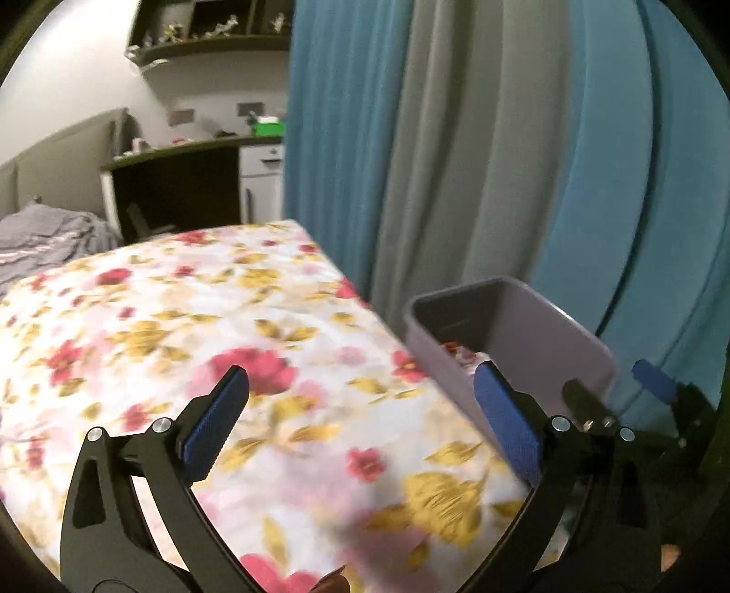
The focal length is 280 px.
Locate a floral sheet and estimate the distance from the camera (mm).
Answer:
(182, 329), 276 mm

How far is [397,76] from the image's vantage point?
40.1 cm

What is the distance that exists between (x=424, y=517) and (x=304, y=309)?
26.3cm

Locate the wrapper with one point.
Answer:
(456, 351)

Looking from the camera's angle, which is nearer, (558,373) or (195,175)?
(558,373)

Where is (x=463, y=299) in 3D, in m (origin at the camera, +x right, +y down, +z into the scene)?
(0.134, 0.011, 0.353)

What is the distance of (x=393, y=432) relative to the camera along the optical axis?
211mm

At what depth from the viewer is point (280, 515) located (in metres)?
0.139

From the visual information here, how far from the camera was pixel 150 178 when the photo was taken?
1.086 meters

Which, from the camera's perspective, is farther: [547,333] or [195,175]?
[195,175]

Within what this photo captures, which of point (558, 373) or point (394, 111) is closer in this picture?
point (558, 373)

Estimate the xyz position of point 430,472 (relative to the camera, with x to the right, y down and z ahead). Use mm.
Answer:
(53, 143, 180)

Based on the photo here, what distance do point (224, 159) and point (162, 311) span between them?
110.9 centimetres

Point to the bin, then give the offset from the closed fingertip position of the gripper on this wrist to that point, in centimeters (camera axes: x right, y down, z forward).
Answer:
[539,329], offset (26.5, 2.3, 22.5)

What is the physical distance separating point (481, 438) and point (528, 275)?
291 mm

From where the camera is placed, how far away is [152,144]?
1.183 meters

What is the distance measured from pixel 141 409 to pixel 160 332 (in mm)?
111

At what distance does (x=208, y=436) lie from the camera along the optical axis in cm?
7.1

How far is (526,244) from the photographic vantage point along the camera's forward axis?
1.224ft

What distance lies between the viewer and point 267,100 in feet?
4.665
